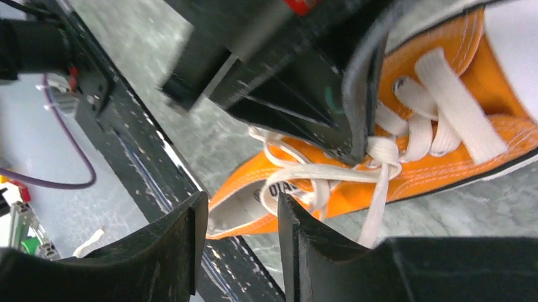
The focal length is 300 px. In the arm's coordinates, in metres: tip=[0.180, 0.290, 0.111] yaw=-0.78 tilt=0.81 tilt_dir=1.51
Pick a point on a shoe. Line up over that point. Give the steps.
Shoe: at (454, 139)
Where the gripper would land: (271, 182)
Gap right in the picture ≈ 0.084 m
Gap up in the picture ≈ 0.031 m
Picture right, in the arm's axes = (cos(yaw), sin(yaw)) = (cos(-0.78), sin(-0.78)) = (0.711, -0.703)
Picture up, in the arm's axes = (-sin(yaw), cos(yaw)) = (0.703, 0.711)
Move = gap right × picture right + gap up × picture up = 0.084 × (0.711, -0.703) + 0.031 × (0.703, 0.711) = (0.082, -0.037) m
New position = tip + move = (0.180, 0.290) + (0.082, -0.037) = (0.262, 0.253) m
Distance to move = √(0.082² + (-0.037)²) = 0.090 m
Lined up to begin with (within 0.02 m)? 0.090 ≥ 0.02, so no
